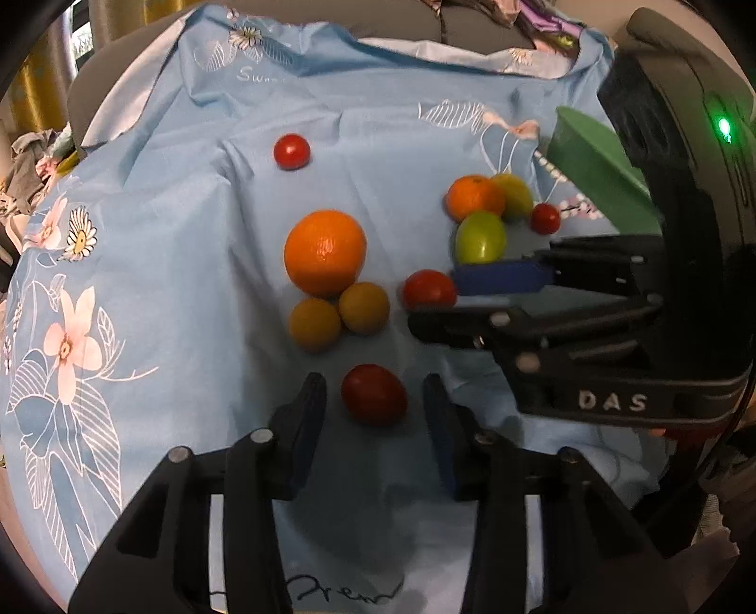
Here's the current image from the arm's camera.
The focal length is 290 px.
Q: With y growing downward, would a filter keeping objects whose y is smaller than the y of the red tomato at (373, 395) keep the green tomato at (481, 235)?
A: yes
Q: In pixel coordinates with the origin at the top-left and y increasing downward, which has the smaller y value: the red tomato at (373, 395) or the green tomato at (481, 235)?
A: the green tomato
